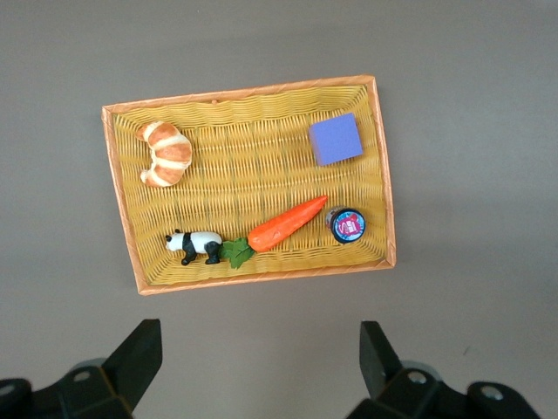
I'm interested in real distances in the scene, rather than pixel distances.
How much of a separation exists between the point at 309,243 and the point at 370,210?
112 mm

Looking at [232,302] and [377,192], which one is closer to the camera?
[377,192]

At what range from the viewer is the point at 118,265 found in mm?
567

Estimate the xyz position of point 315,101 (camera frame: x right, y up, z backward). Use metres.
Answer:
(0.050, 0.168, -0.509)

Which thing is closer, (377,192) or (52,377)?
(377,192)

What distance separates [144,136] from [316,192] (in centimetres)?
28.0

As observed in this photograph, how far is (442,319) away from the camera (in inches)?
22.72

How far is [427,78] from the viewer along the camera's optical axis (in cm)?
53.4

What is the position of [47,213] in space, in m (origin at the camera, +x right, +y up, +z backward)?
(-0.389, 0.000, -0.556)

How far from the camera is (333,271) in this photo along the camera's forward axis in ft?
1.650

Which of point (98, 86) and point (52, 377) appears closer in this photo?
point (98, 86)

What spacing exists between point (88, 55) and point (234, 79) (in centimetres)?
23.3

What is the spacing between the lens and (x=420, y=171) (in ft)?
1.804

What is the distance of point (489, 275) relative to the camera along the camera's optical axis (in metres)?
0.569

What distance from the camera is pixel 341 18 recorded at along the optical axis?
52.4 centimetres

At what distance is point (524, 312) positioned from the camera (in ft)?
1.889

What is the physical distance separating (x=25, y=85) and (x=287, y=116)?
42.0 centimetres

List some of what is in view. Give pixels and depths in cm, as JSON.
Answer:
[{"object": "yellow-orange woven tray", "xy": [122, 202], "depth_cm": 49.7}]
